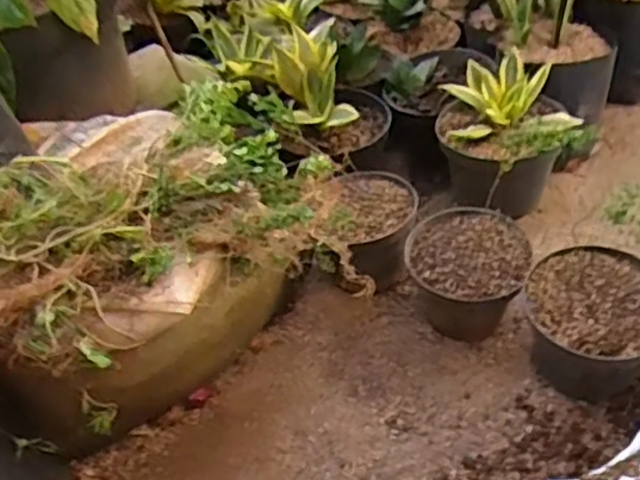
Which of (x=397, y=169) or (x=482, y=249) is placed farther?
(x=397, y=169)

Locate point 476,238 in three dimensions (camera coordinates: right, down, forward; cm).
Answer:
(18.5, -0.1, 82.0)

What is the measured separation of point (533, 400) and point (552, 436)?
47mm

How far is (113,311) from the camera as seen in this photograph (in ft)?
2.140

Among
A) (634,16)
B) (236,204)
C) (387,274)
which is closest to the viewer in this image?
(236,204)

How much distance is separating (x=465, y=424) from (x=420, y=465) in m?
0.072

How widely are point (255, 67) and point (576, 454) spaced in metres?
0.743

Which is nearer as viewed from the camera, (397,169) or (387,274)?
(387,274)

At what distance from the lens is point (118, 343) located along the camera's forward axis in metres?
0.656

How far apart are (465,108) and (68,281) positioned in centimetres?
59.2

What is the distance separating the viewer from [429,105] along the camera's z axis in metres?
1.033

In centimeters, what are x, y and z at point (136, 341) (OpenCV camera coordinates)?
(-17.2, 9.6, 66.2)

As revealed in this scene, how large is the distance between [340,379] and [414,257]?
6.71 inches

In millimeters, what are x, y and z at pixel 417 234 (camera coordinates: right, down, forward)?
(119, -7, 843)

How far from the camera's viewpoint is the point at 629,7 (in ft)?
3.676

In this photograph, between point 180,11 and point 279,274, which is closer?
point 279,274

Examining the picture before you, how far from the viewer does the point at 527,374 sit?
0.807m

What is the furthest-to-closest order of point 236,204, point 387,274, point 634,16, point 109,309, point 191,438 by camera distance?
1. point 634,16
2. point 387,274
3. point 191,438
4. point 236,204
5. point 109,309

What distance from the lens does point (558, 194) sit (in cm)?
101.3

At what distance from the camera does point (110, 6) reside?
34.12 inches

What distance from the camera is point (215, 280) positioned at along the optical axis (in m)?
0.705

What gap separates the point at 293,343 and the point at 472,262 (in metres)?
0.245

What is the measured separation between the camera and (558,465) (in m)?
0.726
